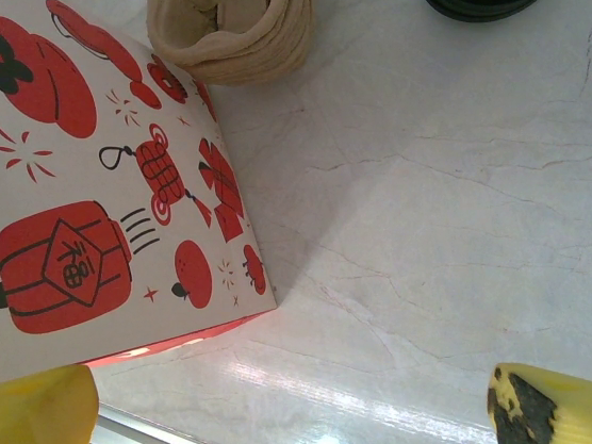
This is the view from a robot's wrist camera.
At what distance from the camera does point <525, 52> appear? Point <525, 52> sits about 27.1 centimeters away.
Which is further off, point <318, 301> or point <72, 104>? That's point <318, 301>.
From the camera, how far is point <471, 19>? 26.6 centimeters.
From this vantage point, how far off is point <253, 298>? Approximately 29.3 centimeters.
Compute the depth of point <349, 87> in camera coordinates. It's roughly 31.6 centimeters from the lens.
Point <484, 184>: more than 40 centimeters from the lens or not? no
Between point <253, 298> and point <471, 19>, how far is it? Looks like 23.1 centimeters.
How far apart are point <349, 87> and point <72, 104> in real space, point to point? Close to 19.9 centimeters.
